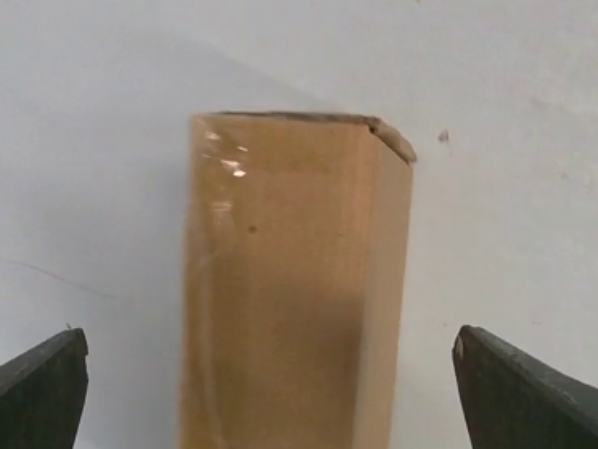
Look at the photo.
straight-line distance the spot at (81, 105) to the express box near (288, 385): 179 millimetres
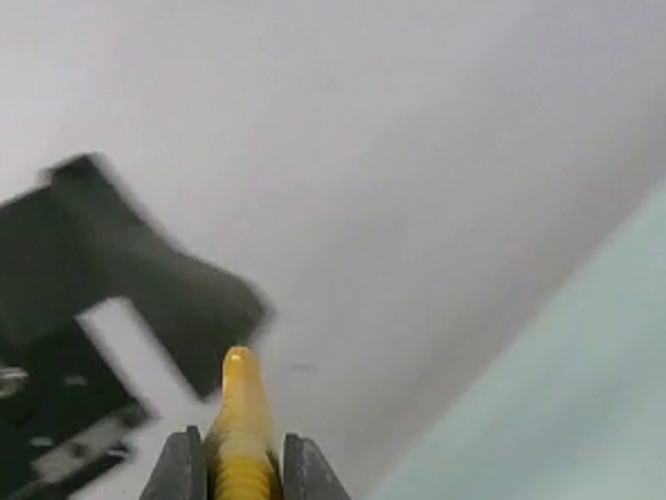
straight-line distance the spot at (514, 215) to the spot at (138, 73): 366 millimetres
